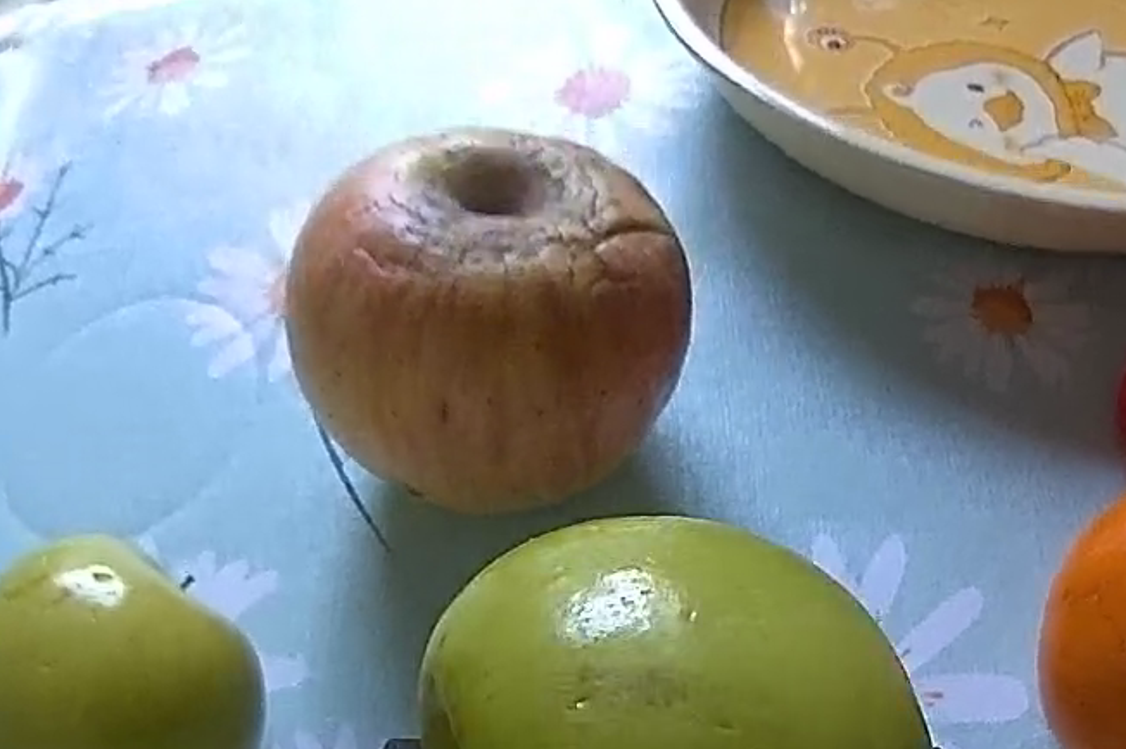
Q: Rotating the image by a half turn, which half holds the small green apple seen at (102, 706), left or right?
A: right
Q: If the arm is centered on the wrinkled red-yellow apple seen at (491, 318) and needs to be centered on the small green apple seen at (102, 706), does it move right or left in the camera view?
A: left
